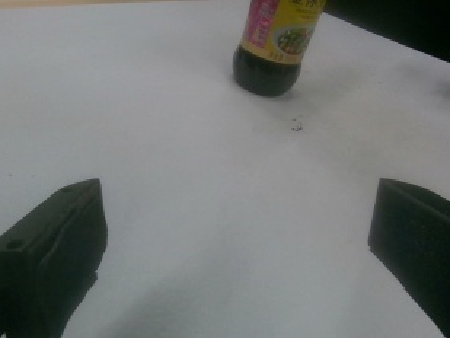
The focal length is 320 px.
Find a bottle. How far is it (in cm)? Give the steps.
Location: (283, 19)
Endpoints: (245, 30), (303, 51)
Apparent span = √((303 - 245)² + (51 - 30)²) = 62 px
Physical span ≈ 5.3 cm
Distance = focal length · physical span / apparent span = 320 · 5.3 / 62 = 27.4 cm
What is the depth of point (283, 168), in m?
0.227
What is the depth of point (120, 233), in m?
0.160
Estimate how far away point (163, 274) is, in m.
0.149
